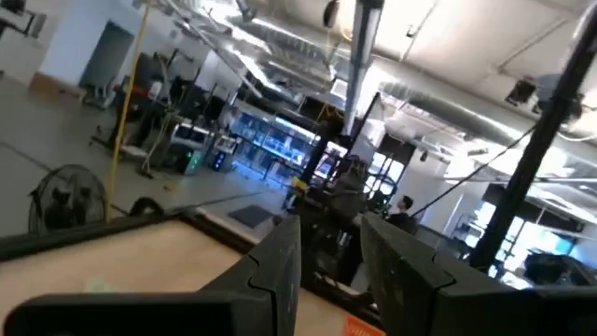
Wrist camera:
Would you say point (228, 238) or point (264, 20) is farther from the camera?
Point (264, 20).
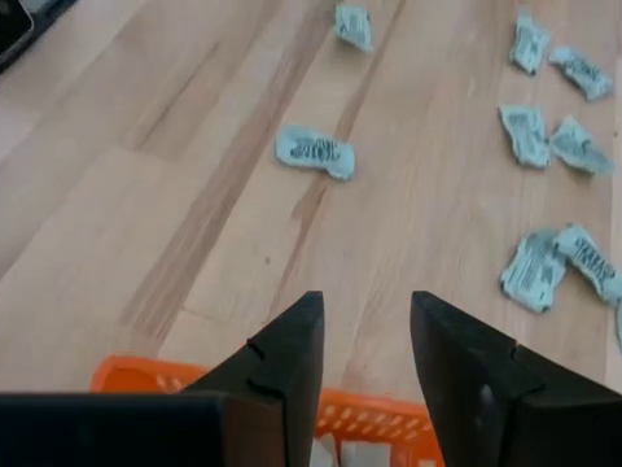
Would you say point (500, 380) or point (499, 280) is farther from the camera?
Point (499, 280).
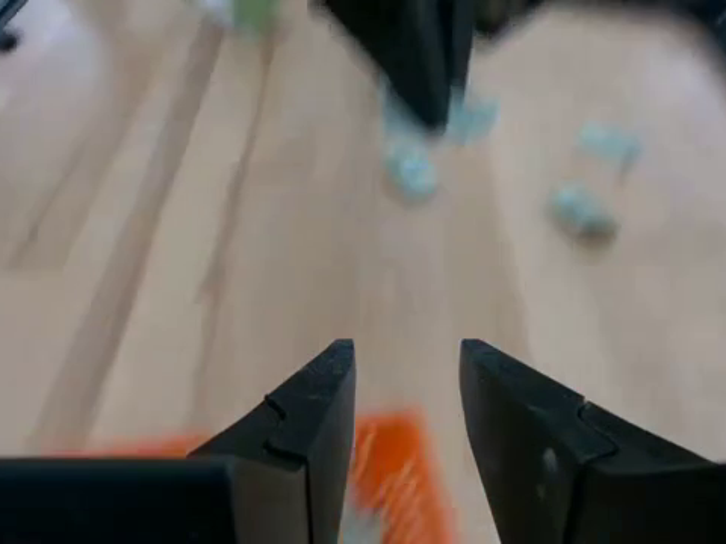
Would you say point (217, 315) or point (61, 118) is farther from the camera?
Point (61, 118).
